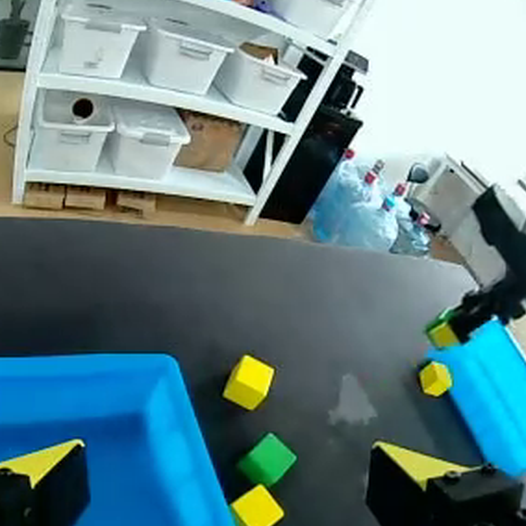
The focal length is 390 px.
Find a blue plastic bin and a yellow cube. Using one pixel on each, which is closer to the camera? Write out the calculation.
Blue plastic bin: at (502, 400), depth ≈ 38.7 cm
Yellow cube: at (249, 386), depth ≈ 31.7 cm
Compare the depths: 31.7 < 38.7
Closer to the camera: yellow cube
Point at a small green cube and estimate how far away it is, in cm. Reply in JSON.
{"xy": [269, 460], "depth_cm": 27.8}
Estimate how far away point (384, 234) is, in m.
1.709
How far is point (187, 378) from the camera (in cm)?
33.3
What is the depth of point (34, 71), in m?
1.024
